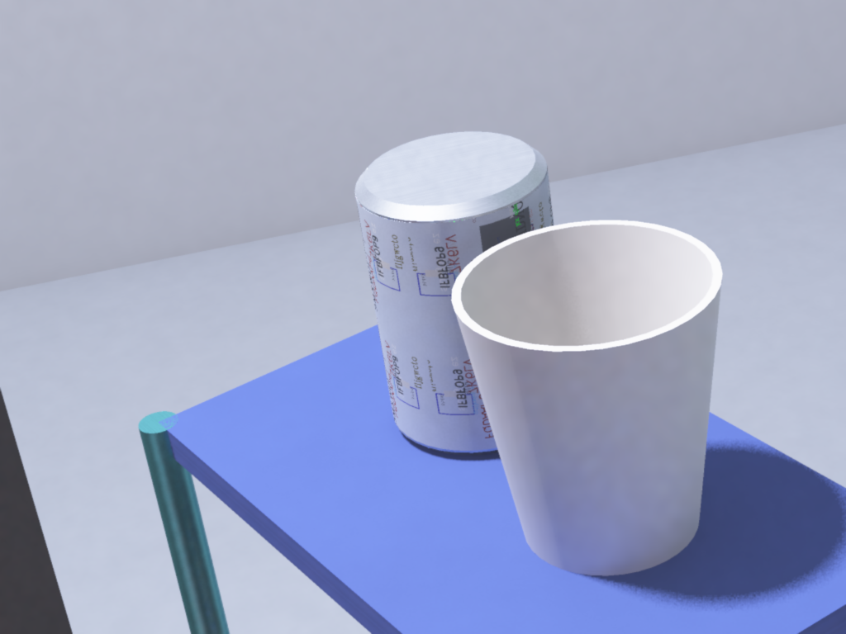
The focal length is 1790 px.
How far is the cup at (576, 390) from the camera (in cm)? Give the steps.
Real size ≈ 12.5 cm
Opposite edges: (560, 568), (593, 220)
Apparent size = sqrt((593 - 560)^2 + (568 - 220)^2) = 350 px
Depth = focal length * real size / apparent size = 1790 * 12.5 / 350 = 63.9 cm
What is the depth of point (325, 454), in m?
0.723
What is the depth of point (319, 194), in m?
4.398
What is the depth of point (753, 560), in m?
0.627
